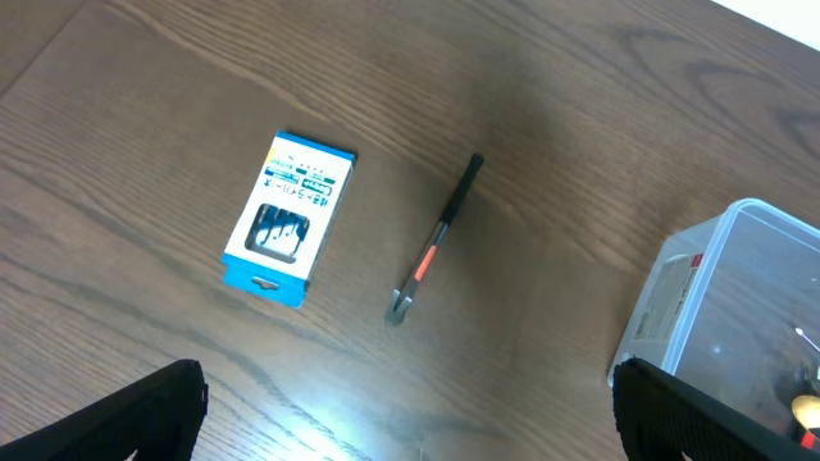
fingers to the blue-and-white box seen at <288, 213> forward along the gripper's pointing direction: 27.4 centimeters
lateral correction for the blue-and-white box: left
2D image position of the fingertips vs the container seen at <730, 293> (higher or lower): lower
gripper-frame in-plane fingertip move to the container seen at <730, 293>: right by 31.4 centimeters / down by 16.2 centimeters
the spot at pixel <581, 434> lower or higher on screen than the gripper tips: lower
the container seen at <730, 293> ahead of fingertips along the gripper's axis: 26.6 centimeters
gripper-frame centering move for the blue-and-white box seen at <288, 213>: left by 11.1 centimeters / down by 8.0 centimeters
